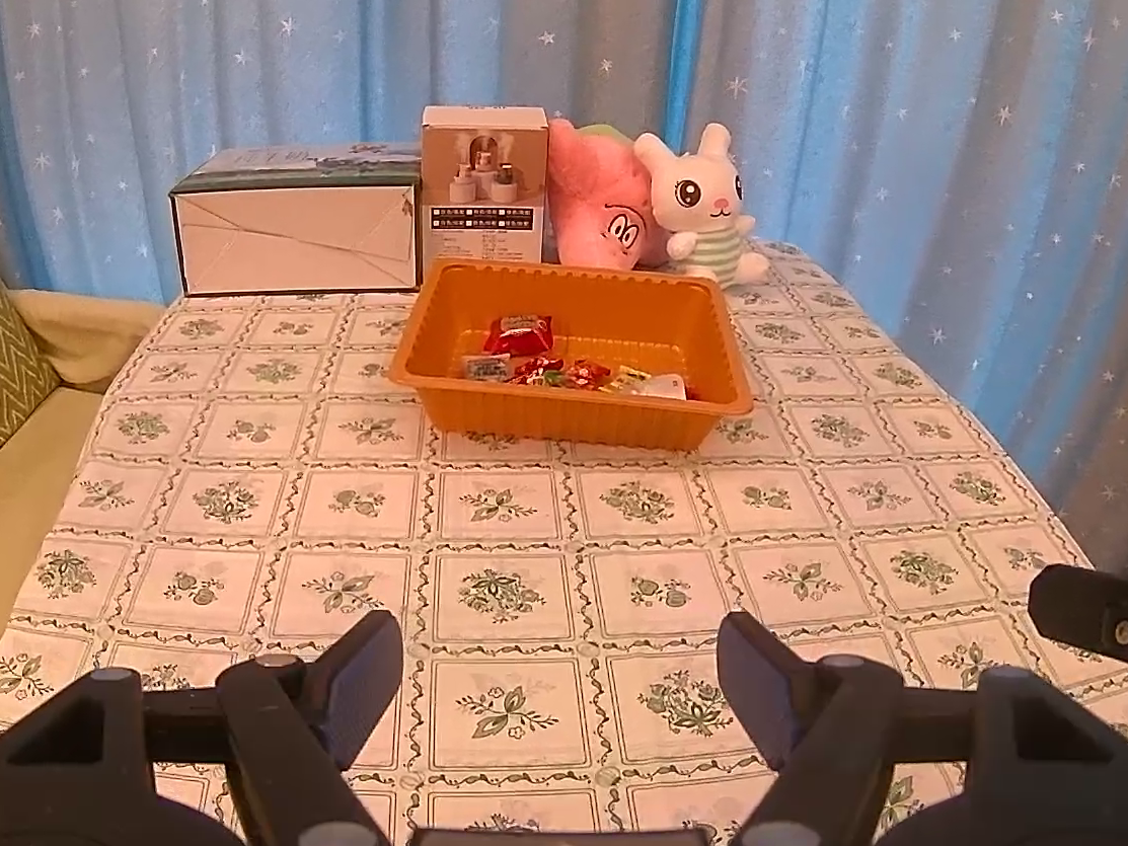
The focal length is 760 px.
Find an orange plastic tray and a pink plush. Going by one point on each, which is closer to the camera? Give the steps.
Orange plastic tray: pixel (661, 324), depth ≈ 71.9 cm
Pink plush: pixel (599, 187), depth ≈ 80.4 cm
Comparison: 71.9 < 80.4
Closer: orange plastic tray
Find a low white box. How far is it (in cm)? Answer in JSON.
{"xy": [261, 220], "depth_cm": 73.8}
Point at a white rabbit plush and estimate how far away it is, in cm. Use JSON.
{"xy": [694, 187], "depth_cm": 77.8}
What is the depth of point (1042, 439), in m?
1.221
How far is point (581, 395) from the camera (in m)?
0.545
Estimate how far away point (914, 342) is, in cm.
112.6
